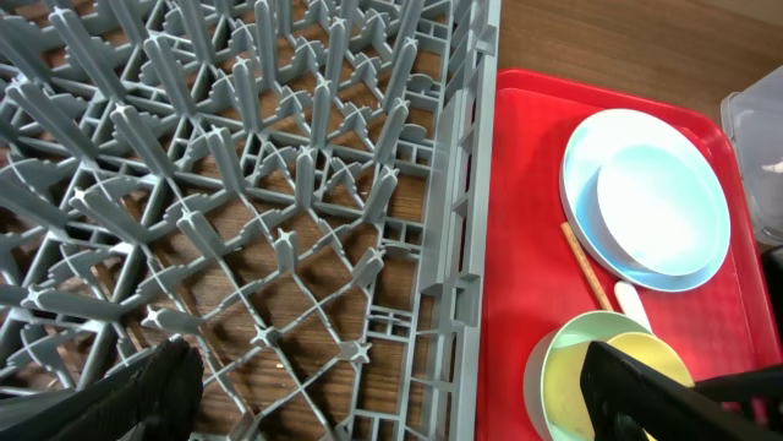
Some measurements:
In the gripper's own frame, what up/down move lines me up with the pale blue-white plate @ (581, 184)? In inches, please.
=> The gripper should go 2.4 in down.
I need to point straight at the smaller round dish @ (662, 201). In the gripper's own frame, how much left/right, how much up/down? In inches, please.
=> You'd move 9.9 in right and 2.9 in down.
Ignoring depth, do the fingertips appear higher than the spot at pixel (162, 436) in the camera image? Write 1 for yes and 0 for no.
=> 1.
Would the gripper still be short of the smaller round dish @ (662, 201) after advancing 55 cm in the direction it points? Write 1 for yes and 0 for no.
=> 0
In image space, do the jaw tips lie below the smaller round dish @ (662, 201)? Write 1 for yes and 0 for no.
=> 1.
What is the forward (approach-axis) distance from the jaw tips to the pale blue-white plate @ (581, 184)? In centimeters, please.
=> Approx. 28.0 cm.
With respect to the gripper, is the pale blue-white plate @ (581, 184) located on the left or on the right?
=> Easy: right.
